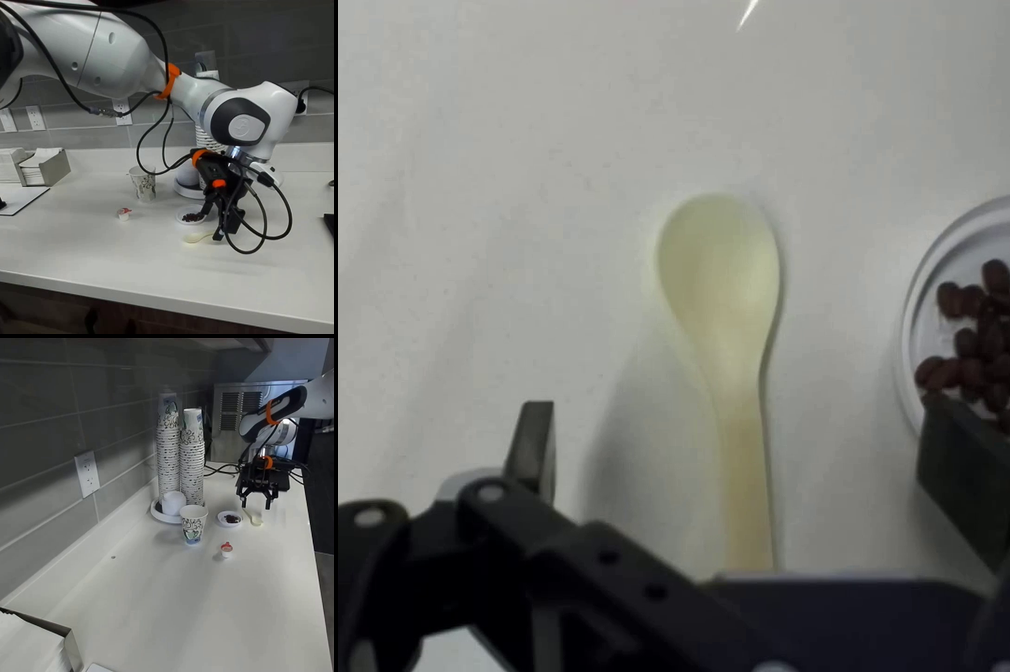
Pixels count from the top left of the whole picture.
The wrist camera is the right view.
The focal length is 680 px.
1. is the surface at <502, 404> further away than 10 cm from cam
yes
2. What's the camera's distance to the surface at <817, 387> (cm)? Just the number.
20.5
3. In this image, is the pale yellow spoon located at <721, 267> over 10 cm away from the camera?
yes
4. Judge whether the surface at <759, 189> lies more than 40 cm away from the camera.
no
